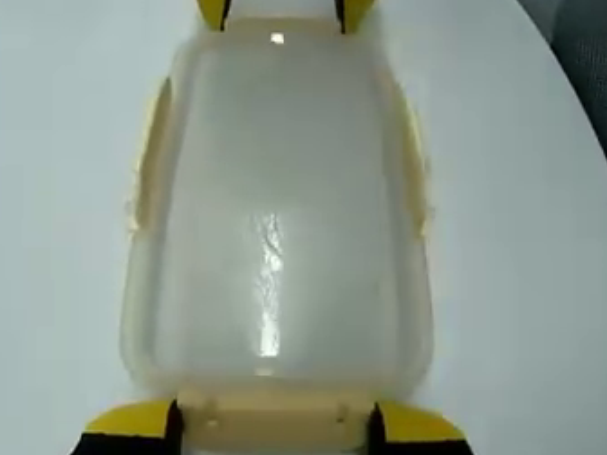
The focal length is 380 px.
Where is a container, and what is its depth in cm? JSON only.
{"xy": [277, 268], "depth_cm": 14.2}
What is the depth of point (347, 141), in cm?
16.6
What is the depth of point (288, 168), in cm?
16.0
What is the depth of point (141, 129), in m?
0.167
